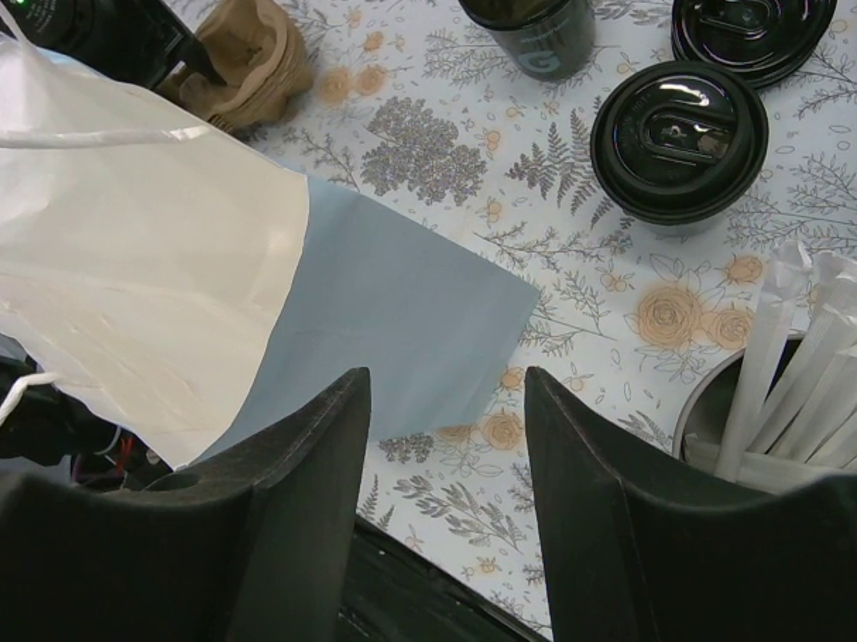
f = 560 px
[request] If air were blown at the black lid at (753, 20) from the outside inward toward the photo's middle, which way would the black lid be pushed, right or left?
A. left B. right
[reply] A.
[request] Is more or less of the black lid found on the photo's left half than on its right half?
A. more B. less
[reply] B.
